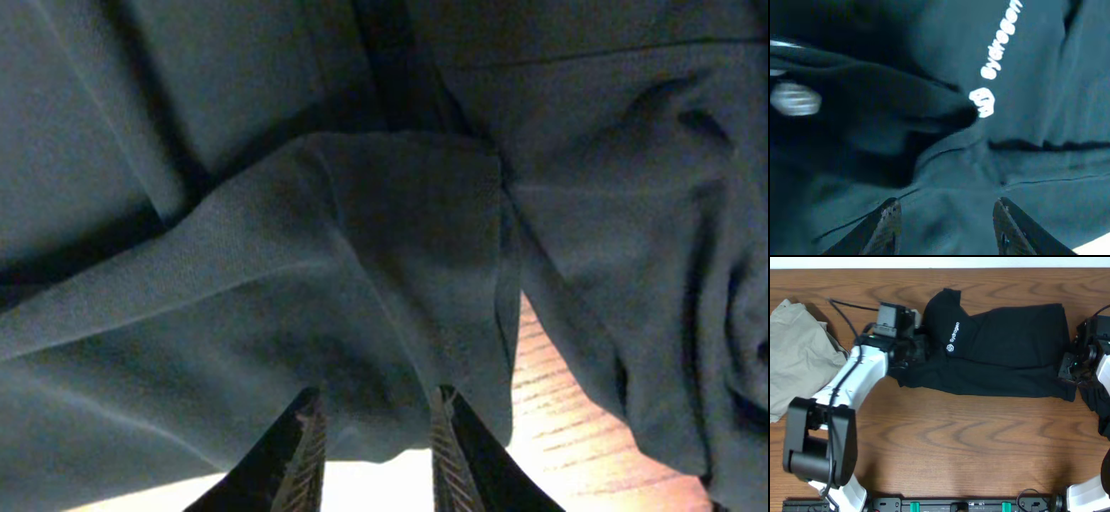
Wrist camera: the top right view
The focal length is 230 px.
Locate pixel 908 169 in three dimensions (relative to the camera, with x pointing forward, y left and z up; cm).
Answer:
(16.5, 2.2, -3.0)

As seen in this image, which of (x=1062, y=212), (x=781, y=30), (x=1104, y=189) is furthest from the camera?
(x=1104, y=189)

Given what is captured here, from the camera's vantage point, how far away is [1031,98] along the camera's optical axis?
21.7 centimetres

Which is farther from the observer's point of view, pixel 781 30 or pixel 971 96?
pixel 971 96

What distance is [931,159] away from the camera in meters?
0.17

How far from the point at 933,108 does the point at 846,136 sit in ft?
0.20

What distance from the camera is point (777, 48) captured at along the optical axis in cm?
13.1

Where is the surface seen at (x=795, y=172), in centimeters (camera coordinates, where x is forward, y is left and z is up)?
(13.9, 8.6, -2.7)

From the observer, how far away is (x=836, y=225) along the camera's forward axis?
0.15 m

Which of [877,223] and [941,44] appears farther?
[941,44]

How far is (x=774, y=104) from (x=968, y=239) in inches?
6.66

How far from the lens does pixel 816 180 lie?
14.3 cm

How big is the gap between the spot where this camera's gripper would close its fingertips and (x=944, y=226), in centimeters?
9.6

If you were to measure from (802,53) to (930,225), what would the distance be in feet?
0.48

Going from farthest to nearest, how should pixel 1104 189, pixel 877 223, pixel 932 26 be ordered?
pixel 1104 189
pixel 932 26
pixel 877 223

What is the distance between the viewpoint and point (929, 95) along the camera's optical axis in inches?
6.53

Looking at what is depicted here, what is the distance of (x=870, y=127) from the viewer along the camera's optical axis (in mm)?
157

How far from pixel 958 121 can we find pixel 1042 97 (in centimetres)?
10.0

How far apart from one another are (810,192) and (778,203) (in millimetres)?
18

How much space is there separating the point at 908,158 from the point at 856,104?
51mm

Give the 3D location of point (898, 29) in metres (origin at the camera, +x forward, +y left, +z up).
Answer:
(0.156, 0.028, 0.066)

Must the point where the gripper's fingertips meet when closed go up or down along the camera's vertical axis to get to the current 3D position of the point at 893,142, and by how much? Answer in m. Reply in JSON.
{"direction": "up", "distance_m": 0.023}

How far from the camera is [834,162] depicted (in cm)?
14.7

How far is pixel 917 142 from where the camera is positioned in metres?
0.17

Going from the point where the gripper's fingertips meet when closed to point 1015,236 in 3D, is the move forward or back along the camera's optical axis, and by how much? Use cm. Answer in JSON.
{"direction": "back", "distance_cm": 2.7}

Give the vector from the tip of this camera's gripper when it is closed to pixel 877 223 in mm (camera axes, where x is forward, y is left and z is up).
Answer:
(-25, 22, 5)

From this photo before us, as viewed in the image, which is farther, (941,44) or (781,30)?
(941,44)
